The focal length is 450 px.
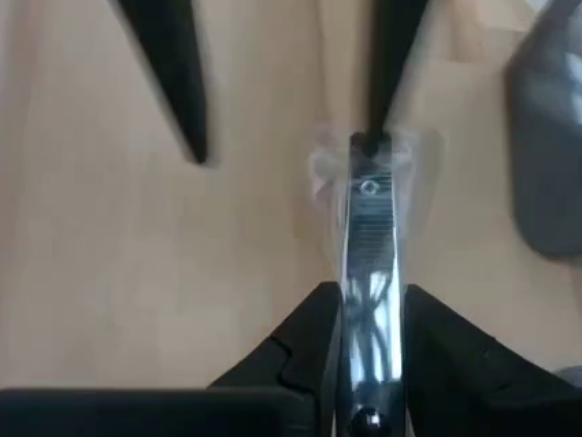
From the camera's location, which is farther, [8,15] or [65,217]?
[8,15]

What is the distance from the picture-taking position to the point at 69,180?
18.2cm

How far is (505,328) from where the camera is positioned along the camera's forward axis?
188 millimetres

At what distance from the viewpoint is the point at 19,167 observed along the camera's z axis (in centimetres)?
18.1

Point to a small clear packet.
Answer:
(326, 174)

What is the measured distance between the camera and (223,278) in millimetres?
178

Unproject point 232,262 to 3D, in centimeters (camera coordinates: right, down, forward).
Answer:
(-2.3, 1.8, 18.0)

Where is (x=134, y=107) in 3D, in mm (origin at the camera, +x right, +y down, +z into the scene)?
(-66, -47, 197)

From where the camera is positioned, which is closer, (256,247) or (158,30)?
(158,30)

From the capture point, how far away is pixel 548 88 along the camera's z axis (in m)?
0.197

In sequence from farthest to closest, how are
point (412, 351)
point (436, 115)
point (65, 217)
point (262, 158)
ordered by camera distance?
point (436, 115) → point (262, 158) → point (65, 217) → point (412, 351)

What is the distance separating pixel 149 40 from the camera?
98mm

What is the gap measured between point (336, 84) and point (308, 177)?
0.175ft

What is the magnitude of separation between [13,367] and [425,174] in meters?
0.180

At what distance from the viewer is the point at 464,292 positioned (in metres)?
0.190

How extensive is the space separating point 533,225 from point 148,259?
172mm

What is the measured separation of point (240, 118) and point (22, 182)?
89mm

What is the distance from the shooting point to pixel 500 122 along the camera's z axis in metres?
0.226
